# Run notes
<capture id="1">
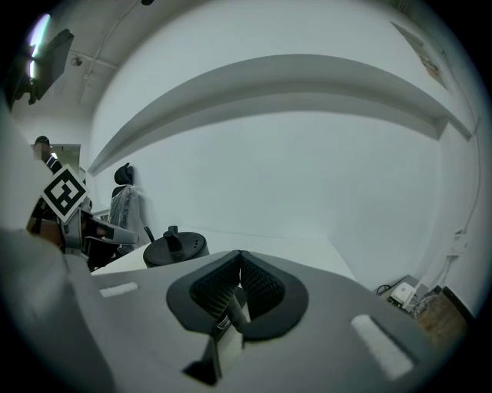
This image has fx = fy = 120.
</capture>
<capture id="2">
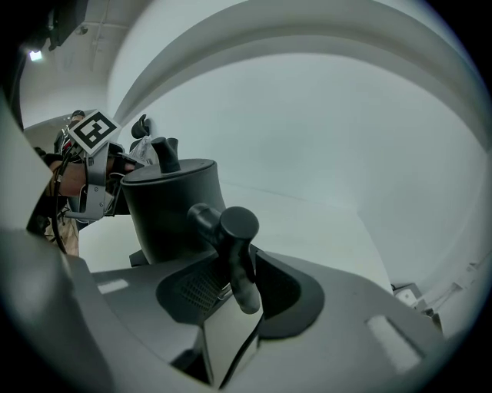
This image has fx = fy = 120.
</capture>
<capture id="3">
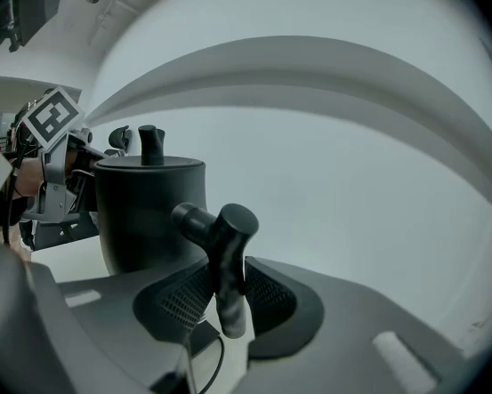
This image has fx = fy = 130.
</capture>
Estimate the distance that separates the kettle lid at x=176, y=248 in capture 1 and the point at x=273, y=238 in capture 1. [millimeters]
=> 428 mm
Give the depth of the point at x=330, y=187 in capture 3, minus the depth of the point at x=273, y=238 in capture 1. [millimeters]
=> -112 mm
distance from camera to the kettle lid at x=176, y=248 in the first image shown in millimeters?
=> 144 mm
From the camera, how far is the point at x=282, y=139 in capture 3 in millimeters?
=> 407 mm
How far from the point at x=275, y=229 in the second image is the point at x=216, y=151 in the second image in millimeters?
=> 434 mm
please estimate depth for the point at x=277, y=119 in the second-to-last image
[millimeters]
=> 359 mm
